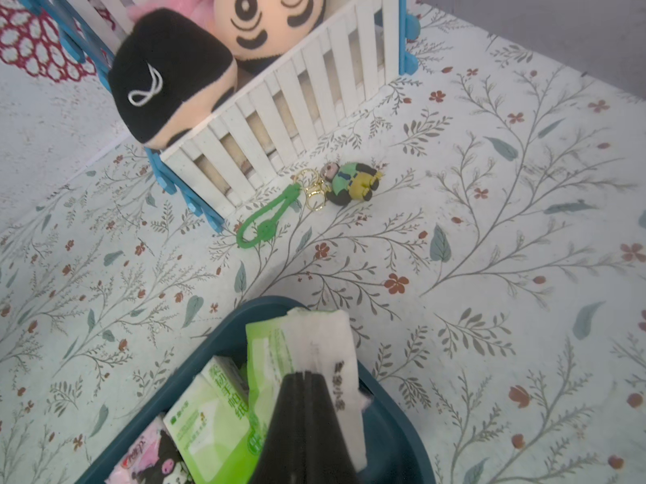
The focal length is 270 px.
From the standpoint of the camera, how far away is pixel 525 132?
273mm

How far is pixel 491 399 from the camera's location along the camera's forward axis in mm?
197

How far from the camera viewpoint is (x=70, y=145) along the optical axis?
45.8cm

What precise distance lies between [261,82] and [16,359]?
44.0cm

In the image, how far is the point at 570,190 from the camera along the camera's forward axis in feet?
0.80

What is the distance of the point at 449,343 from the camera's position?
0.22 m

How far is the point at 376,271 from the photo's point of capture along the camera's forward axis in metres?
0.25

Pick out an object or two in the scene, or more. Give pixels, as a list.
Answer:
- green-and-white pack (275, 347)

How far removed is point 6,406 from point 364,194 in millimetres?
469

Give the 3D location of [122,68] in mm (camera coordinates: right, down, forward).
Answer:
(-171, -137, 215)

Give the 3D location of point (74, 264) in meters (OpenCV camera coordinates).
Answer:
(-0.355, 0.030, 0.360)

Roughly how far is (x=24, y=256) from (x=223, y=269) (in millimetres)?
379

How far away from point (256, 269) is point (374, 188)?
5.61 inches

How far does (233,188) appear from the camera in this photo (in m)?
0.30

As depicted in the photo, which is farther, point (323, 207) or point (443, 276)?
point (323, 207)

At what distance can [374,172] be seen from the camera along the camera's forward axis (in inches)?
10.65

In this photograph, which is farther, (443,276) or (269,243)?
(269,243)
